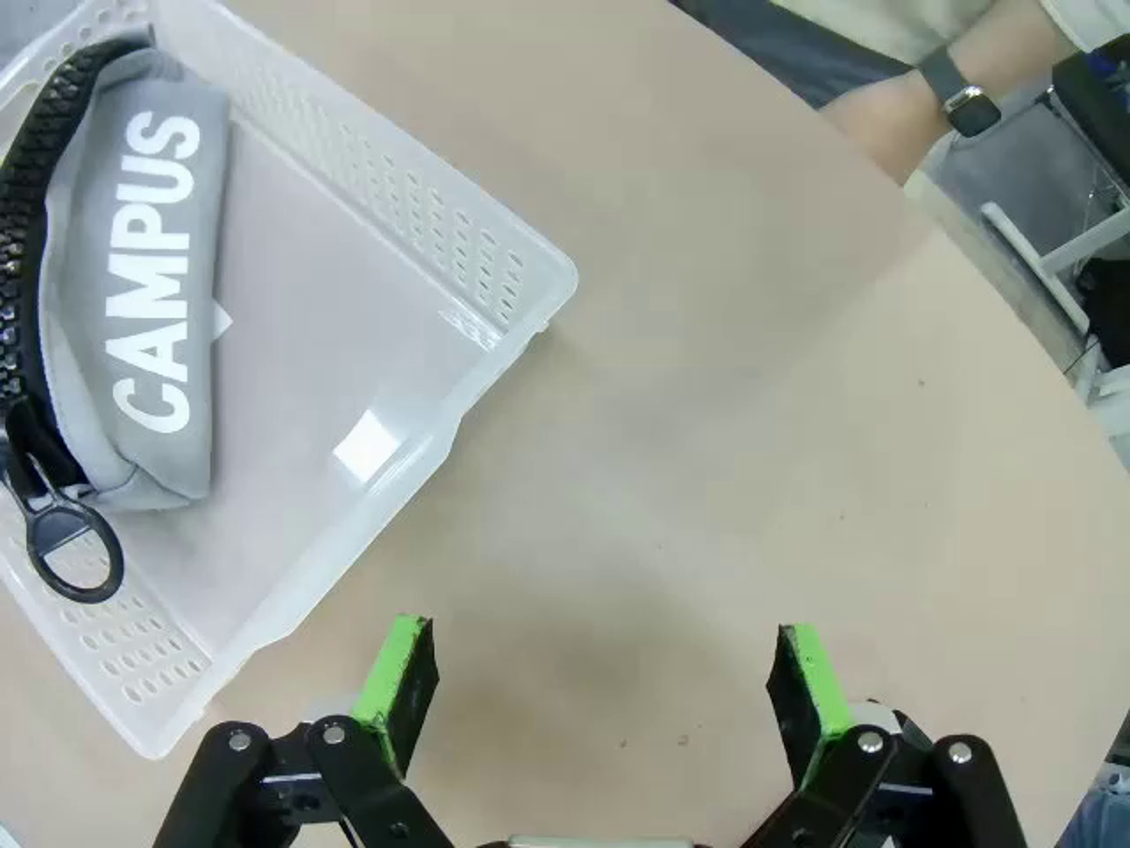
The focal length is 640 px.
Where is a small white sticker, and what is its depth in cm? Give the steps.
Pixel: (362, 447)
Edge pixels: (346, 469), (384, 427)
Apparent span = √((384 - 346)² + (469 - 427)²) = 57 px
Actual span ≈ 2.4 cm
Depth = focal length × actual span / apparent span = 640 × 2.4 / 57 = 26.9 cm
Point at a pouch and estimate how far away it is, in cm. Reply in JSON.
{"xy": [156, 301], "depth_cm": 23.1}
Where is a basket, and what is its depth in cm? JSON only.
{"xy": [444, 196], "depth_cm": 21.1}
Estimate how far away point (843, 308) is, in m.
0.294
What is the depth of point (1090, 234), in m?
1.029
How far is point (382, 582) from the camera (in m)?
0.248
